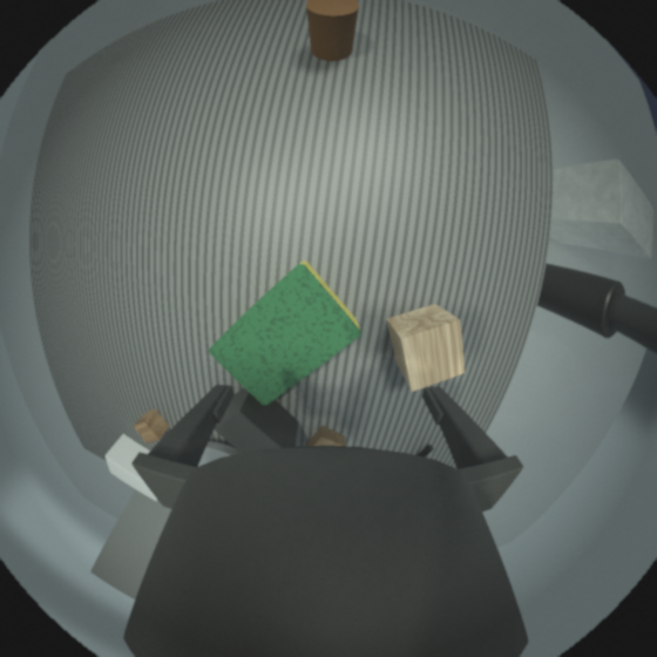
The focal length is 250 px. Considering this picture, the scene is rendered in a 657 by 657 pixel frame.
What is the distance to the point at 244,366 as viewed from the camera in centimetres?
19.5

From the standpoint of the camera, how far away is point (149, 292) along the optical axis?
20.5 cm

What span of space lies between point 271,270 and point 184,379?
0.15 meters

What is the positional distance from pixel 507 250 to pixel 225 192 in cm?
26.5

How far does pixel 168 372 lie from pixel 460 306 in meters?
0.31

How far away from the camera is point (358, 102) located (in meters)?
0.15

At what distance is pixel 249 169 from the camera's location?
6.74 inches

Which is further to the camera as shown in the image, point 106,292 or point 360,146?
point 106,292

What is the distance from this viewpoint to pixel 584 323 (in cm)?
23.9

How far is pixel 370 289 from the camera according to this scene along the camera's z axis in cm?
20.6

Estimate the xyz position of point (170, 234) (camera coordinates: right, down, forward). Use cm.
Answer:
(-14.6, -8.7, 18.7)

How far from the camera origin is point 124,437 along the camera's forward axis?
0.27m

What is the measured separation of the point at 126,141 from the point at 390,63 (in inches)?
10.92

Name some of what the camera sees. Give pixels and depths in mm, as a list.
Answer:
- box (123, 466): 232 mm
- cube (427, 345): 172 mm
- sponge (286, 334): 186 mm
- block (257, 424): 193 mm

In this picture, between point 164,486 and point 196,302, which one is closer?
point 164,486

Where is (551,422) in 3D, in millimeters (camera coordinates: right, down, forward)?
(2072, 875, 1528)

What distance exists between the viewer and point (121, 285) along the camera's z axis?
20.1cm

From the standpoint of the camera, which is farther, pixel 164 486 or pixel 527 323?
pixel 527 323
